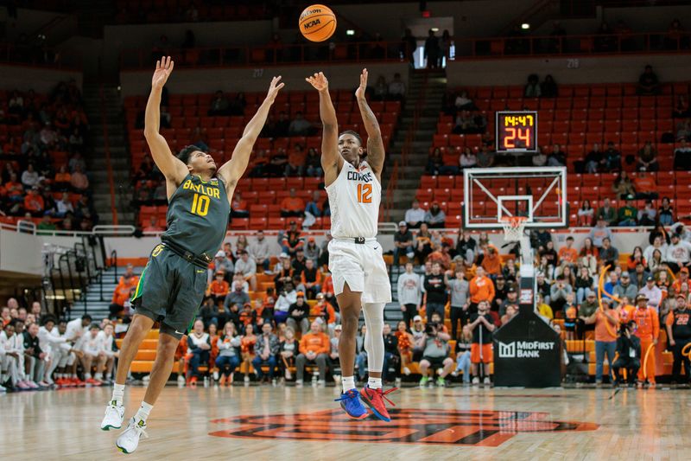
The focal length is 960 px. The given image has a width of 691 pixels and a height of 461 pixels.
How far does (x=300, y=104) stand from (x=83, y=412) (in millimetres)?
19463

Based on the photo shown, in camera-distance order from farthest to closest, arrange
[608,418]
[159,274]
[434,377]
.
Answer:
1. [434,377]
2. [608,418]
3. [159,274]

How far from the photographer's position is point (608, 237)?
854 inches

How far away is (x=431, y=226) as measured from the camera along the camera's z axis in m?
24.0

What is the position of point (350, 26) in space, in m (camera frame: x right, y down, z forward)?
(0.16, -6.93, 32.69)

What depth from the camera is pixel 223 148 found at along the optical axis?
29.0m

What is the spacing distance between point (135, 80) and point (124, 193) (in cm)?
539

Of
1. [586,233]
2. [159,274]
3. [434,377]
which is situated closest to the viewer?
[159,274]

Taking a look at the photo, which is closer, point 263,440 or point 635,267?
point 263,440

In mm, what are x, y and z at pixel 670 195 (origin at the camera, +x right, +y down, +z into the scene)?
(8243, -898, 24359)

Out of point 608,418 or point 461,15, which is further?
point 461,15

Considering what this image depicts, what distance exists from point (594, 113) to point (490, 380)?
39.4 ft

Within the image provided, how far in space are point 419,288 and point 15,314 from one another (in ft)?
26.9

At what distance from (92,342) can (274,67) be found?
14.1 meters

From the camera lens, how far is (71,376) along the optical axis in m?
19.8

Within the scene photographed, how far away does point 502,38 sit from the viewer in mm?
30359

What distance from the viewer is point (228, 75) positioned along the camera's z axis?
1251 inches

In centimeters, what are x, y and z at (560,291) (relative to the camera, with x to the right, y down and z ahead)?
(437, 125, 1956)

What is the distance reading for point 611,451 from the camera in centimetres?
744

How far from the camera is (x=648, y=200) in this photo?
23.3 m

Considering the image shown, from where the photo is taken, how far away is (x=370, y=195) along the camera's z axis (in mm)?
8227

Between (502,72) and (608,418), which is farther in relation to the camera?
(502,72)

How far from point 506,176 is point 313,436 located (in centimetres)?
1244
